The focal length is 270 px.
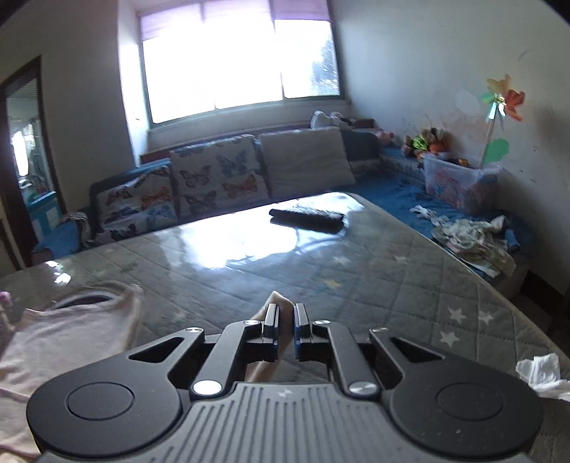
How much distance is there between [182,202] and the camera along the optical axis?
5.498 feet

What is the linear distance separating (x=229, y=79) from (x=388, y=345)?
2.862 meters

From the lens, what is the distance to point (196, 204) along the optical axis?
168.0cm

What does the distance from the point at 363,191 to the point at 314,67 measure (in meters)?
1.761

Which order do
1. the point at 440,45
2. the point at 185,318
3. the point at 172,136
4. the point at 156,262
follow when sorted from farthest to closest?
the point at 172,136
the point at 440,45
the point at 156,262
the point at 185,318

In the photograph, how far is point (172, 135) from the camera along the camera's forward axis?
2.242m

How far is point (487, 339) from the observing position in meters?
0.197

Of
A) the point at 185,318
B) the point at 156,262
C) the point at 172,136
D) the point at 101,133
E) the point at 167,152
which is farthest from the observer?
the point at 172,136

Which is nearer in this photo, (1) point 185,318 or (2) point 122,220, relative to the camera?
(1) point 185,318

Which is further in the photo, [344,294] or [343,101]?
[343,101]

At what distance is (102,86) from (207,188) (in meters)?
1.288

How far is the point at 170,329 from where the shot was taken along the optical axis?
0.274 metres

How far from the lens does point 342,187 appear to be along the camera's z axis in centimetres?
175.1

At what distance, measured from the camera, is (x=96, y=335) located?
0.872ft

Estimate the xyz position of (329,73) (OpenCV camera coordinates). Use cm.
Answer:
(48.2, -190.0, 242.1)

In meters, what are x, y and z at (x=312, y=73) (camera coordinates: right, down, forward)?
(0.289, -1.866, 2.396)

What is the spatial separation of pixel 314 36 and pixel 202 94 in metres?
1.373

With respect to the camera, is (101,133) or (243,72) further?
(243,72)

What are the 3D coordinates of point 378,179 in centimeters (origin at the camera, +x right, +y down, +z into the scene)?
(65.7, -47.5, 174.4)

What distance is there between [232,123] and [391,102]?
1493 millimetres

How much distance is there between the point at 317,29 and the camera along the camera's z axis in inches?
84.67

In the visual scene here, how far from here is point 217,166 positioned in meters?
1.672

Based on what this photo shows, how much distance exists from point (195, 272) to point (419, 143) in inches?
66.58
